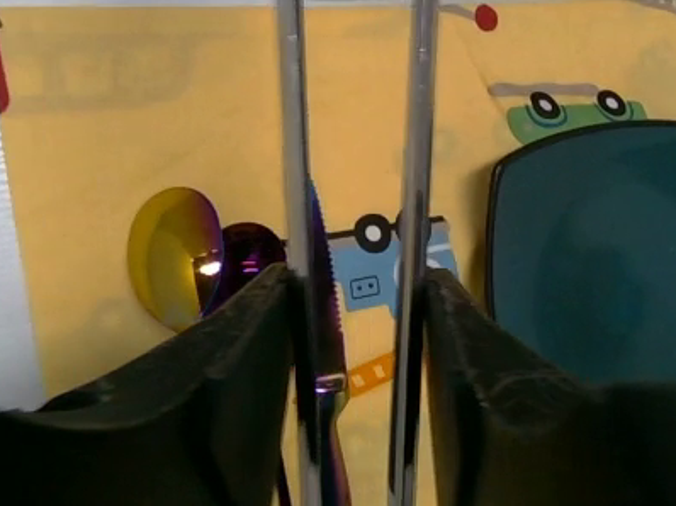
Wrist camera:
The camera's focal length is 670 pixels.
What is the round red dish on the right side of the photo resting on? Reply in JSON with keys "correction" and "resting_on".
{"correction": "The dish on the right is dark teal with rounded corners, not round and red.", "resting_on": "a yellow cloth or mat with printed pictures"}

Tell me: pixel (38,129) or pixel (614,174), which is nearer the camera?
Pixel (38,129)

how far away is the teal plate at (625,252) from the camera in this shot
34.6 cm

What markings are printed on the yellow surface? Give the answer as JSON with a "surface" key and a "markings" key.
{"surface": "yellow cloth or mat", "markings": "cartoon vehicles, including a blue one and a green one with black and white wheels"}

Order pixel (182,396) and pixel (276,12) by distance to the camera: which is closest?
Pixel (182,396)

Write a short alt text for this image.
A gripper reaches over shiny cutlery and a dish on a yellow surface printed with cartoon vehicles.

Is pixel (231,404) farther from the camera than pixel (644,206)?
Nope

